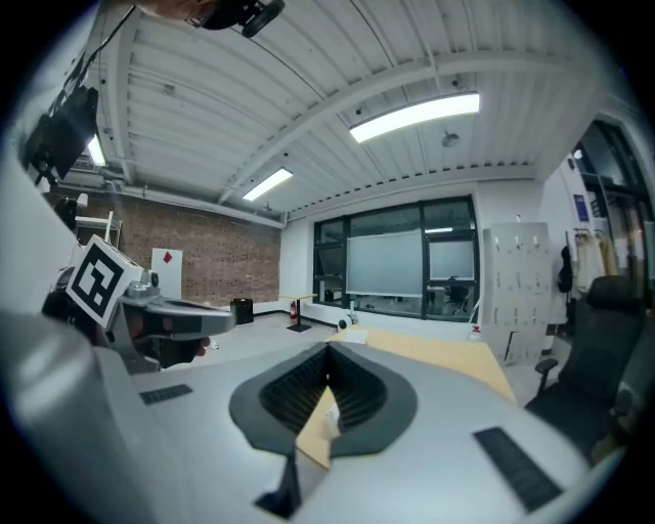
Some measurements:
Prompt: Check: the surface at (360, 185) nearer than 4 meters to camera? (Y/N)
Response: Y

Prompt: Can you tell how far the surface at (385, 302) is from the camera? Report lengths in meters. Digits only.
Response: 2.87

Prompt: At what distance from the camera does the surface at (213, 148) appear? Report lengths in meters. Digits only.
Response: 1.49

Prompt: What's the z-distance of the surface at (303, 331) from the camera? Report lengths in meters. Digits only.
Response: 2.89

